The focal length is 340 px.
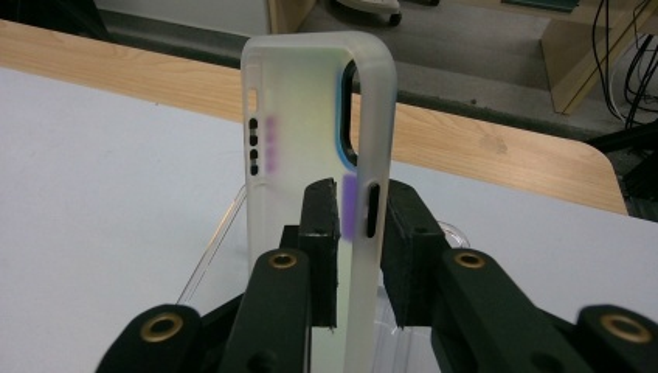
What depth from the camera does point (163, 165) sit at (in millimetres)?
250

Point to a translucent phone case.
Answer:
(306,117)

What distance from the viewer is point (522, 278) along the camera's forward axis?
20.5cm

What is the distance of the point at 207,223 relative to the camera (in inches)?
8.72

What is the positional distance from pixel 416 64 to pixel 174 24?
3.524 feet

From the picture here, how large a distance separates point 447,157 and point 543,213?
0.286ft

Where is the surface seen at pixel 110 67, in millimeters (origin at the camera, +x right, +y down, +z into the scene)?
(-232, -127, 358)

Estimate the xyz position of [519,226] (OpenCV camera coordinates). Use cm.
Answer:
(13.0, 2.7, 22.8)

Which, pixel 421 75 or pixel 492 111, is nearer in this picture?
pixel 492 111

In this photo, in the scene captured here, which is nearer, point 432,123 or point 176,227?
point 176,227

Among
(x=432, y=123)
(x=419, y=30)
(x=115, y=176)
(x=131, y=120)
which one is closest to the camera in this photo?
(x=115, y=176)

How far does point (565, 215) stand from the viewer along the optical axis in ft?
0.771

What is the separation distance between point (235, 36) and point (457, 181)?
145.8 centimetres

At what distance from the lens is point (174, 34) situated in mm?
1459

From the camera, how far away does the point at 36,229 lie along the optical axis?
0.214 metres

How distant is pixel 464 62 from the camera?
4.836 feet

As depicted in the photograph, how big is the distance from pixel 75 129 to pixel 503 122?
4.319 ft

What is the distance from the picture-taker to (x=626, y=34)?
101.5 cm
